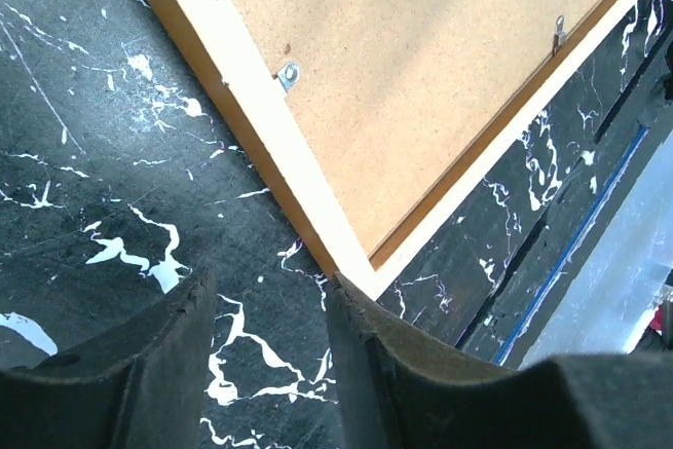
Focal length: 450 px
required lateral move for the small metal clip at <560, 36> ... right
required lateral move for the brown backing board at <418, 48> ... right
end effector to the small metal clip at <560, 36> axial ... 0.169 metres
gripper approach offset of the brown backing board at <418, 48> ... 0.101 metres
